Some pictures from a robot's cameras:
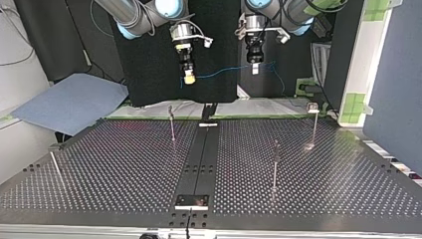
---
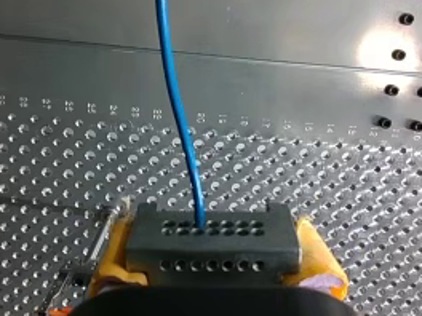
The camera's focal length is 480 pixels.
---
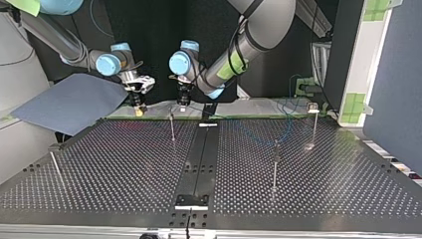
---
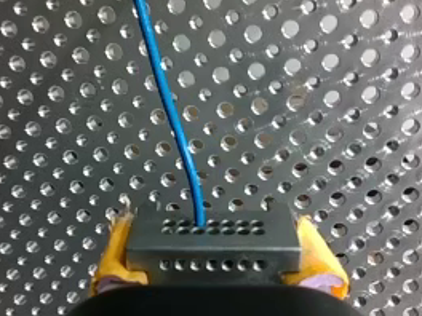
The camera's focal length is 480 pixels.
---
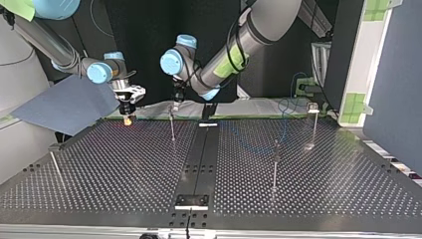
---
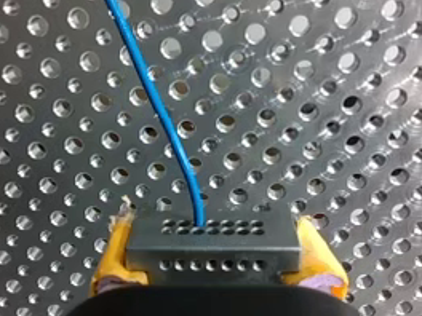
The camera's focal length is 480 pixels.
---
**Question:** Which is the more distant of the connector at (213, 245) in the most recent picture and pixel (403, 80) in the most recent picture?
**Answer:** pixel (403, 80) in the most recent picture

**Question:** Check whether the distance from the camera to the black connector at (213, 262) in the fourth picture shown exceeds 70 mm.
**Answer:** yes

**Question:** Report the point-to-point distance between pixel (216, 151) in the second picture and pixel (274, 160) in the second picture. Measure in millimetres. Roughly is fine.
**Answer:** about 55 mm

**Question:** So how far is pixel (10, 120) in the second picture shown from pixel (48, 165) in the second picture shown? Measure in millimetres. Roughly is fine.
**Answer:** about 52 mm

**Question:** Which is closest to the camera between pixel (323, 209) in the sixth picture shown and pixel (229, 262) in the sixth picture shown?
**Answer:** pixel (229, 262) in the sixth picture shown

